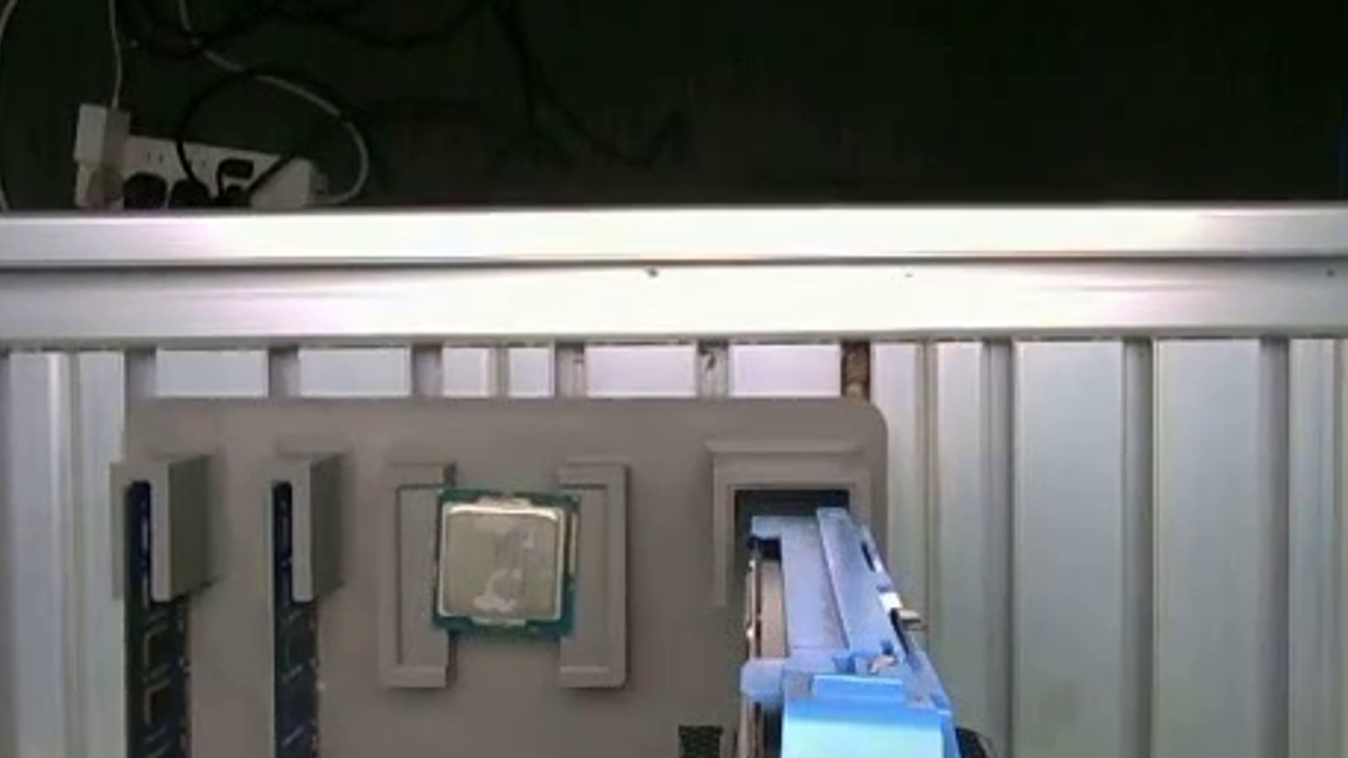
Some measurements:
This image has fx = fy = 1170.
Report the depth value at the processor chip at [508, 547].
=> 12.0 in
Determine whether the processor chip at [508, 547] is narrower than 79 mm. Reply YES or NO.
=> YES
